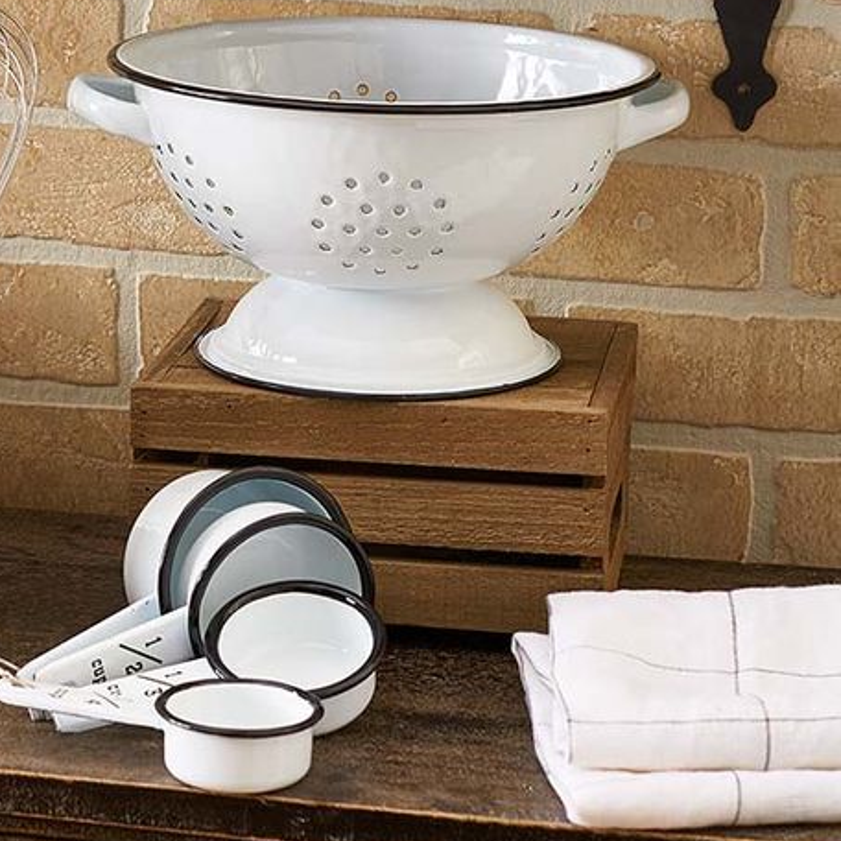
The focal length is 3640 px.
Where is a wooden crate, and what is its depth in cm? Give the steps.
Pixel: (430, 471)
Opposite edges: (131, 419), (622, 504)
Span in the image = √((622 - 131)² + (504 - 419)²) = 498 px
Real span ≈ 22.1 cm
Depth = focal length · real span / span in the image = 3640 · 22.1 / 498 = 161.5 cm
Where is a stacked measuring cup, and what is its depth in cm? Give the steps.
Pixel: (224, 633)
Opposite edges: (61, 729), (356, 544)
Span in the image = √((356 - 61)² + (729 - 544)²) = 348 px
Real span ≈ 14.8 cm
Depth = focal length · real span / span in the image = 3640 · 14.8 / 348 = 154.8 cm
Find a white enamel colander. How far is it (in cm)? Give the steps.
Pixel: (379, 183)
Opposite edges: (69, 100), (672, 128)
Span in the image = √((672 - 69)² + (128 - 100)²) = 604 px
Real span ≈ 26.9 cm
Depth = focal length · real span / span in the image = 3640 · 26.9 / 604 = 162.1 cm
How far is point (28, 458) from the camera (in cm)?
186.2
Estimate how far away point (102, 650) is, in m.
1.550
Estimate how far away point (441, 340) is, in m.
1.630
